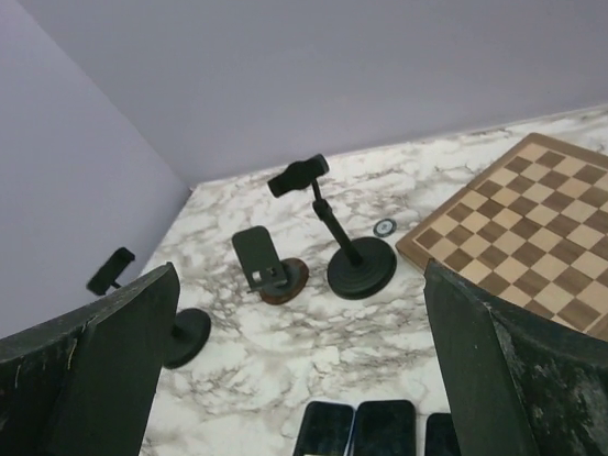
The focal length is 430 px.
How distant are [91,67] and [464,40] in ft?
2.548

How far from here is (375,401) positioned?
513mm

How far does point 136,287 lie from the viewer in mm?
124

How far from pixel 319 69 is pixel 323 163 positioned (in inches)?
13.12

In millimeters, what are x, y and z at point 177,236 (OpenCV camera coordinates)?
(-294, 20, 1015)

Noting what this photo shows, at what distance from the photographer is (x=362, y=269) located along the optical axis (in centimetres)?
65.2

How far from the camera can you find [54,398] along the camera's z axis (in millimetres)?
83

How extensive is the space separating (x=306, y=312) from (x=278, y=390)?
0.123 metres

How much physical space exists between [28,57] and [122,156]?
26.8cm

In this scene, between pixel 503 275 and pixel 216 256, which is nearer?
pixel 503 275

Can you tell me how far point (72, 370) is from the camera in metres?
0.089

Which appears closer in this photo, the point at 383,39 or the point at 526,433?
the point at 526,433

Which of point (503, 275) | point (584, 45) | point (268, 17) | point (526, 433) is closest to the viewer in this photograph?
point (526, 433)

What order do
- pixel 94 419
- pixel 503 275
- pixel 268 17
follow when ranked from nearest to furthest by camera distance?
1. pixel 94 419
2. pixel 503 275
3. pixel 268 17

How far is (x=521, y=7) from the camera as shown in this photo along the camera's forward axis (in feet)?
1.955

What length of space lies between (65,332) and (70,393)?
12 mm

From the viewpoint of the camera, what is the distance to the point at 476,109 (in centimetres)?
74.6

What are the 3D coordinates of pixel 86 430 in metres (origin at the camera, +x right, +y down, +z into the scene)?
(-0.047, 0.043, 0.094)

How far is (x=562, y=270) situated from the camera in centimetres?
48.9

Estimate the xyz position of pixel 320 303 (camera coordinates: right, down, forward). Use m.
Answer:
(0.026, 0.116, 0.668)

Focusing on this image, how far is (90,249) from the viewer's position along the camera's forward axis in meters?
0.940

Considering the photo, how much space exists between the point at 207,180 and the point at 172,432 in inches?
25.97
